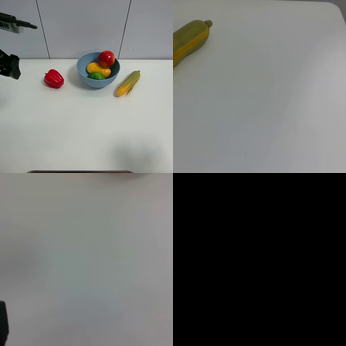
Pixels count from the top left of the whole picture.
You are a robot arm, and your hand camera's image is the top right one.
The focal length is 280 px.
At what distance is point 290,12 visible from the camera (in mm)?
676

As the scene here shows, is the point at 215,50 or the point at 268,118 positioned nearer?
the point at 268,118

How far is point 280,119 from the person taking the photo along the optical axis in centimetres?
46.9

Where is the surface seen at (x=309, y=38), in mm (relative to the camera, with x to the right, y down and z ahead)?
(109, -105, 620)

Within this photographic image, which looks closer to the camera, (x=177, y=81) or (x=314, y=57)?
(x=177, y=81)

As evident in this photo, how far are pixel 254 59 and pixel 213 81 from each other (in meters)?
0.099

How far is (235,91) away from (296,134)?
13.1 centimetres

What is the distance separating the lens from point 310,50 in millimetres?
593

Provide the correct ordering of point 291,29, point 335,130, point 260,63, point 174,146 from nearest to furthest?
point 174,146 < point 335,130 < point 260,63 < point 291,29

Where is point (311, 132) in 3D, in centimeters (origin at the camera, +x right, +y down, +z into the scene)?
(8.5, 7.6, 45.9)

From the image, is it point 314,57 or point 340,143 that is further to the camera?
point 314,57

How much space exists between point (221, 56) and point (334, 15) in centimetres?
30.8

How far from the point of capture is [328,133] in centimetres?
46.2

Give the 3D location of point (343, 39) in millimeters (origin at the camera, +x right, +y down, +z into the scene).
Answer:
(184, -104, 630)

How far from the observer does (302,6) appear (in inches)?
27.54

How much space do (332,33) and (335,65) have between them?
0.105m

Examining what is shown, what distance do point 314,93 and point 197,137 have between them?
226 millimetres

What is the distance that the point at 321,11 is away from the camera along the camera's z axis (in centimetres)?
69.4

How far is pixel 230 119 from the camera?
1.501ft

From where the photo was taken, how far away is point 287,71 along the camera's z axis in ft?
1.788

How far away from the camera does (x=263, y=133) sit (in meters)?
0.447

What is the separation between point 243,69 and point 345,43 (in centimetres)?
23.9

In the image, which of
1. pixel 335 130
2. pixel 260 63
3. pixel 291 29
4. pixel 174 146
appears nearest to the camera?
pixel 174 146
